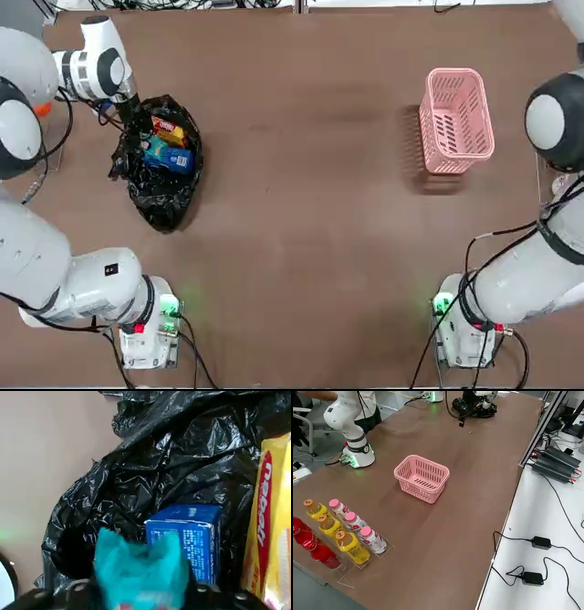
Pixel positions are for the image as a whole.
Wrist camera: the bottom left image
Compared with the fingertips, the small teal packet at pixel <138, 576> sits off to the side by 0.002m left.
